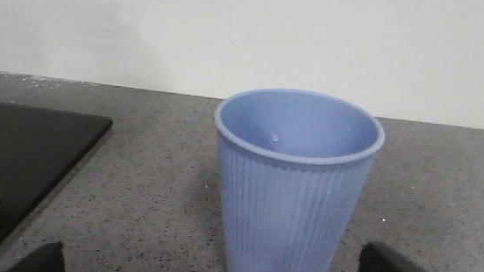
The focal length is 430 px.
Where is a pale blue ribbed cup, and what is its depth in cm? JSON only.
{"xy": [334, 139], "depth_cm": 23.7}
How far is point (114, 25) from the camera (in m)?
0.484
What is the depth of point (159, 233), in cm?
29.4
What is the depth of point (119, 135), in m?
0.417
